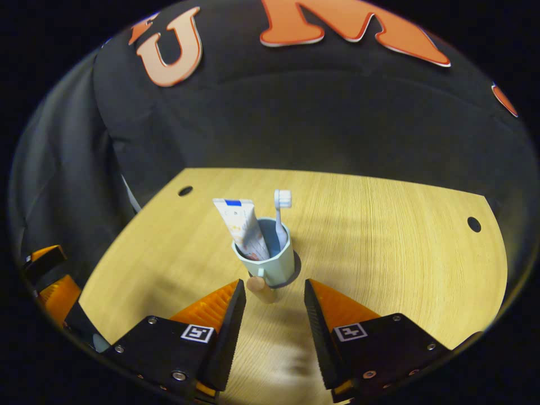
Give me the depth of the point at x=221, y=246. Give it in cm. 37.1
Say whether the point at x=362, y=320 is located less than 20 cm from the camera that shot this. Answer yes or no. yes
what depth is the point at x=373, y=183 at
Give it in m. 0.413
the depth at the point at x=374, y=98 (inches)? 9.3
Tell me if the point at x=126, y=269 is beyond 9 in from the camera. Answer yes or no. yes
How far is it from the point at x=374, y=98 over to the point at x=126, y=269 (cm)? 75.4
